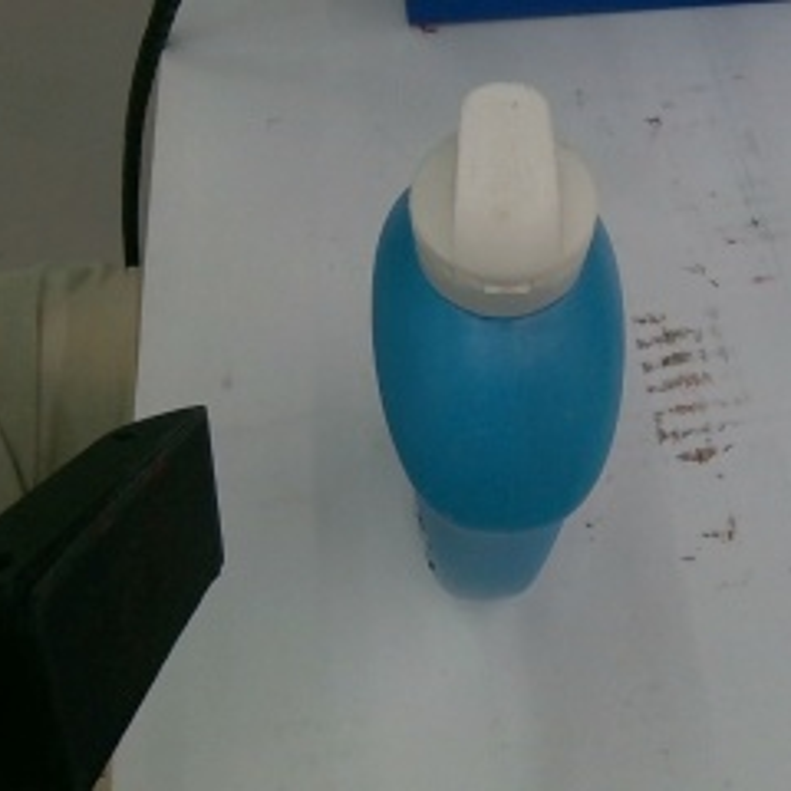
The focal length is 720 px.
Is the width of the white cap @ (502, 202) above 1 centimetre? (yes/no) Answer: yes
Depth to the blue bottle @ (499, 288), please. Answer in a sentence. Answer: From the lens, the blue bottle @ (499, 288) is about 12.1 centimetres away.
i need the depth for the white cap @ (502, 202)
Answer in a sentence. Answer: The white cap @ (502, 202) lies at roughly 11.5 centimetres from the camera.
